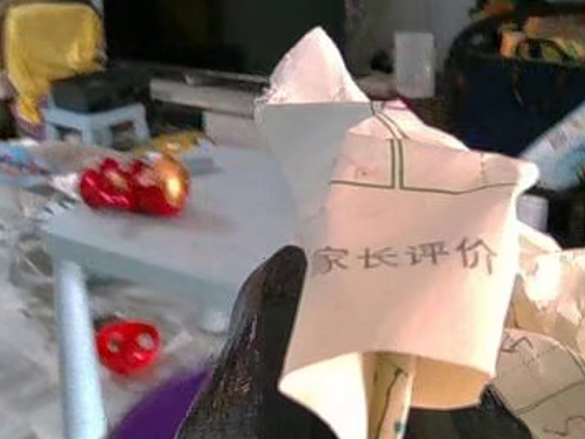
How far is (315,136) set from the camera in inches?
3.80

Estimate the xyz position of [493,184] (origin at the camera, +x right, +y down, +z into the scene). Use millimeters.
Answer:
(21, -4, 71)

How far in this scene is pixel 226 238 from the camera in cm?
103.6

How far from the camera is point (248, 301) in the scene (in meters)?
0.08

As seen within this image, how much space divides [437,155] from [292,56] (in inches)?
2.03

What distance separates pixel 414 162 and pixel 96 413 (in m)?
1.28

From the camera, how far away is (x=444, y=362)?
6.1 centimetres

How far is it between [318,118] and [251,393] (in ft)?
0.16

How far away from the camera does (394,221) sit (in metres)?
0.07

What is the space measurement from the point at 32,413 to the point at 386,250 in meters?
1.44

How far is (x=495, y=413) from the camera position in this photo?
0.215 ft

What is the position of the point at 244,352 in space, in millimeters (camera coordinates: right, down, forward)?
(-5, 13, 66)

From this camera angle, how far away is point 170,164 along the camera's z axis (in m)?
1.08

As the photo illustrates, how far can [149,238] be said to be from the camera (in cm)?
103.5

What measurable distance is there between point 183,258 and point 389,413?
93.5 centimetres

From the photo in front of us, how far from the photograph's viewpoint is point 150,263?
971 mm

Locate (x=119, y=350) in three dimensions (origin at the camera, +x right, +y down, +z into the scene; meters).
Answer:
(-0.379, 0.287, 1.451)

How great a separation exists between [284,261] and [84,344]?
3.846ft
